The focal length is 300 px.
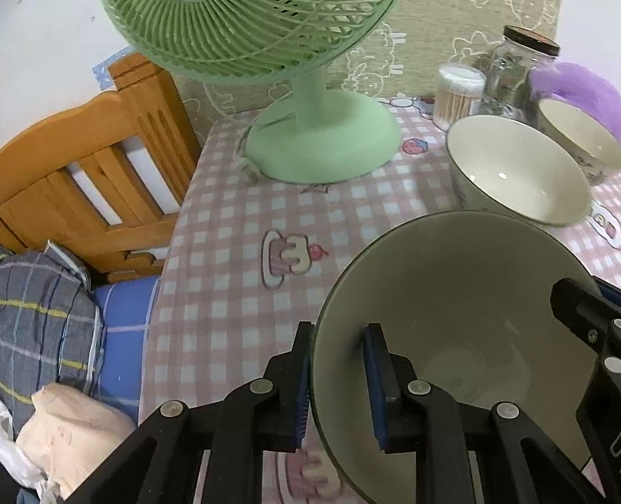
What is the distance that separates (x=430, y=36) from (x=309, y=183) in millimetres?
267

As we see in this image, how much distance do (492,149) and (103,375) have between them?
2.515 ft

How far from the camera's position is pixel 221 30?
0.427 feet

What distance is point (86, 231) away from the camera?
548 mm

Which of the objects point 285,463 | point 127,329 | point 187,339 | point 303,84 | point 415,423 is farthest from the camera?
point 127,329

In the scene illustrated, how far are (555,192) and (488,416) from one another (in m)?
0.224

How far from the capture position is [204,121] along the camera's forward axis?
39.8 cm

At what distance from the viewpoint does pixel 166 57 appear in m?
0.159

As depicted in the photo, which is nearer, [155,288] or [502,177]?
[502,177]

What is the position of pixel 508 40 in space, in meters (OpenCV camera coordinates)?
(0.215, -0.242, 0.210)

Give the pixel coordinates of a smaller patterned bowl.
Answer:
[584,136]

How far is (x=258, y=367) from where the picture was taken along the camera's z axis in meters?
0.183

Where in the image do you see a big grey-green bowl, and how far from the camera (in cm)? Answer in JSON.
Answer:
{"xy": [454, 303], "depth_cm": 12.9}

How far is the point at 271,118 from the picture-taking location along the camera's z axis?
0.314 metres

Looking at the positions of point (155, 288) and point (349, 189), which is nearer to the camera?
point (349, 189)

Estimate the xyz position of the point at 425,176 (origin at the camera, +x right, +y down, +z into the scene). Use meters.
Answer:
(0.110, -0.074, 0.264)

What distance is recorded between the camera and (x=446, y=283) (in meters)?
0.127

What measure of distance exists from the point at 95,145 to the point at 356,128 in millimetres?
417

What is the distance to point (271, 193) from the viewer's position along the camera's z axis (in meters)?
0.273

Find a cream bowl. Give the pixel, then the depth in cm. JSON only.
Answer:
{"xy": [517, 174], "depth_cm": 20.9}
